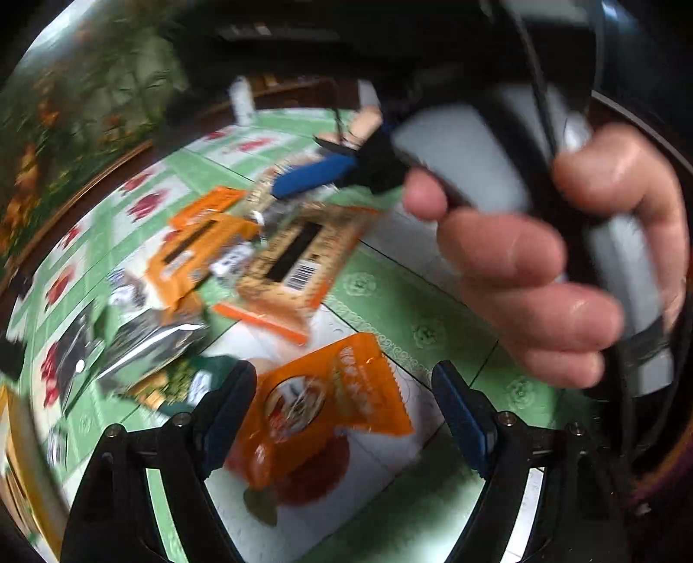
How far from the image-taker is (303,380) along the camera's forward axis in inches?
5.40

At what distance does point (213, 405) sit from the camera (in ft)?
0.26

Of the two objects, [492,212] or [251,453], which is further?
[251,453]

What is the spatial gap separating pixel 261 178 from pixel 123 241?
0.758 feet

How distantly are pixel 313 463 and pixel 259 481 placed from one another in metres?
0.03

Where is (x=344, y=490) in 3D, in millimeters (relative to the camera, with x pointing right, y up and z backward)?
(0, -97, -104)

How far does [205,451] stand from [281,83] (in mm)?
1689

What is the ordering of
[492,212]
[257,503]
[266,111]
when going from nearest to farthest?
1. [492,212]
2. [257,503]
3. [266,111]

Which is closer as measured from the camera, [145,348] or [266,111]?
[145,348]

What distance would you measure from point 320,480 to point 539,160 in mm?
155

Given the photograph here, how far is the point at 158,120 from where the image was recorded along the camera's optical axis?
2.714 feet

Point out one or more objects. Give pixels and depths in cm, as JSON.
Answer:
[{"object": "orange packet", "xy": [320, 407], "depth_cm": 12.4}, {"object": "green fruit-print tablecloth", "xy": [416, 312], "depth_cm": 16.5}, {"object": "silver bag", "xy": [151, 346], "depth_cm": 12.8}, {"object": "tan-and-orange packet", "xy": [298, 260], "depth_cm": 17.4}]

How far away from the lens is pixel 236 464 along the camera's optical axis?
113 millimetres

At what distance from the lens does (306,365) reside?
5.65 inches

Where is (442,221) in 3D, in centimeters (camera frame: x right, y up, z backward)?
(3.0, 2.2, -7.7)

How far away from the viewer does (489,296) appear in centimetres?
6.9

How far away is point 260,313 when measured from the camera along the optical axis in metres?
0.16

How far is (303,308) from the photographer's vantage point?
0.15 meters
